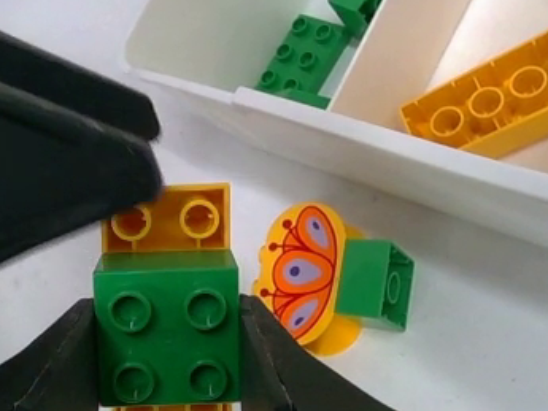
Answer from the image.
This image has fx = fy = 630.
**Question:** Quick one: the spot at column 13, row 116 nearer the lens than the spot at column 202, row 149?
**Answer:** yes

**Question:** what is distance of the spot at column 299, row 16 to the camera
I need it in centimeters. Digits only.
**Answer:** 33.5

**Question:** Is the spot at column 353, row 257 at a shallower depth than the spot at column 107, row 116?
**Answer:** no

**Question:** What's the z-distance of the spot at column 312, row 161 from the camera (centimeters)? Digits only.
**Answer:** 29.8

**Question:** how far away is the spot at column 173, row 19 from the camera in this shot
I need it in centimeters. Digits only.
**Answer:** 29.6

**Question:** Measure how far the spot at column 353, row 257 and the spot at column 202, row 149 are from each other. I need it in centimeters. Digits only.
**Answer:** 13.7

